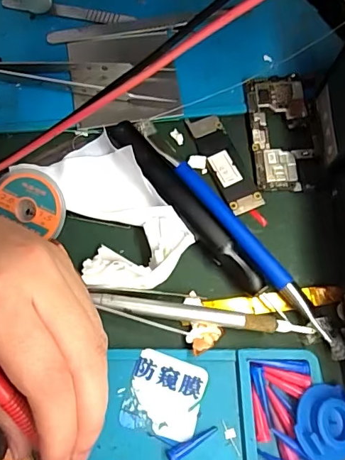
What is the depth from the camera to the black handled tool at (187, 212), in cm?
24.8
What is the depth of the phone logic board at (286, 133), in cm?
26.5
